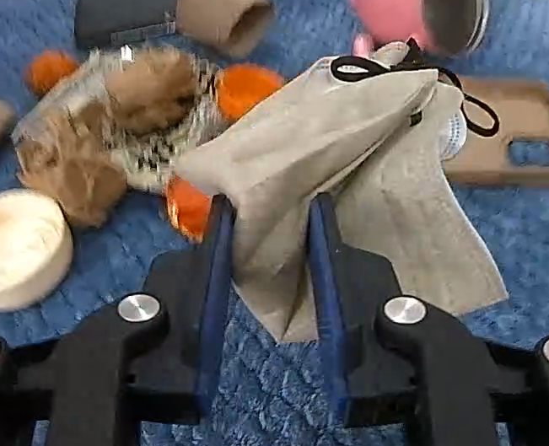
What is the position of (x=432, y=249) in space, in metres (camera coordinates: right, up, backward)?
(0.038, -0.007, -0.122)

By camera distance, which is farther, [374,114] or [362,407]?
[374,114]

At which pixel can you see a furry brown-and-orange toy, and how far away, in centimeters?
[119, 121], 25.7 centimeters

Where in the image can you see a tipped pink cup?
(427, 7)

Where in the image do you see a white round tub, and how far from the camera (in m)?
(9, 247), 0.210 m

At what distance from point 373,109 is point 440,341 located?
7.0 centimetres

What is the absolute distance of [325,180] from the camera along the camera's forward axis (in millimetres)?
120

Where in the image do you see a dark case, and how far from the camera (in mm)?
[126,7], 363 mm

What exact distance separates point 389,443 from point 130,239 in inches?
5.47

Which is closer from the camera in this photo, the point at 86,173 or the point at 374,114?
the point at 374,114

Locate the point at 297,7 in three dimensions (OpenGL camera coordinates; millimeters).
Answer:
(18, 165, -375)

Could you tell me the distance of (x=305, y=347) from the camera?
18.8 cm

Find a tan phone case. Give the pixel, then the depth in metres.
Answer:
(514, 128), 0.254 metres

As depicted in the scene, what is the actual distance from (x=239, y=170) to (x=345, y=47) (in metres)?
0.242

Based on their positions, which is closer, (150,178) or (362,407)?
(362,407)

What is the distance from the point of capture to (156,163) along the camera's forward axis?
24.5 cm

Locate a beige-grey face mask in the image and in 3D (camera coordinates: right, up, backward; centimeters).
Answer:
[329,128], at (1.3, 2.3, -12.4)

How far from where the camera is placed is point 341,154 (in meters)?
0.121

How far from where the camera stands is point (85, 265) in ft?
0.718

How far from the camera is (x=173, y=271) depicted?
0.313 feet

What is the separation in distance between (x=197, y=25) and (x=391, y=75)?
0.225 m

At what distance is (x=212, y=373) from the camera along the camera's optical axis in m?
0.081

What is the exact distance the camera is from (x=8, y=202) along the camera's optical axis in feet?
0.737
